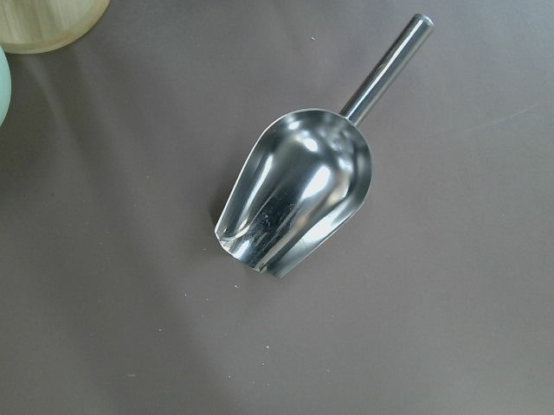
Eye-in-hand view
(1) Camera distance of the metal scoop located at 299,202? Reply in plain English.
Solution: 32.6 cm from the camera.
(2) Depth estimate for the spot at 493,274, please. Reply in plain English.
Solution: I'd say 37.9 cm.
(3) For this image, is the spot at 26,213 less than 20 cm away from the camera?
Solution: no
